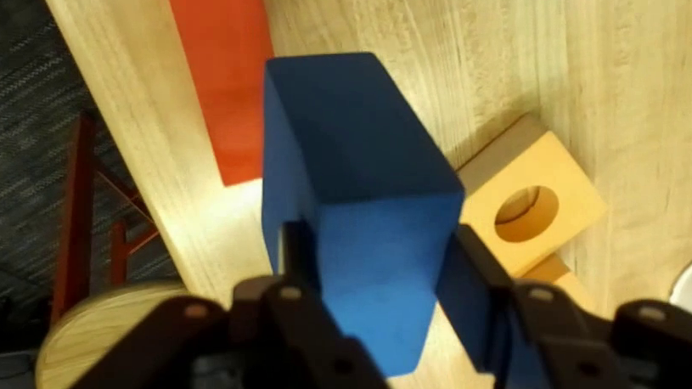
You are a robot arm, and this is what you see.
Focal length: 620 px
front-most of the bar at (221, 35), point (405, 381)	the bar at (221, 35)
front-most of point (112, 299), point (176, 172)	point (176, 172)
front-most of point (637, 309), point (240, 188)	point (637, 309)
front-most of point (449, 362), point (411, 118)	point (411, 118)
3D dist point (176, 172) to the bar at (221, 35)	0.098 meters
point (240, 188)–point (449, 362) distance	0.211 meters
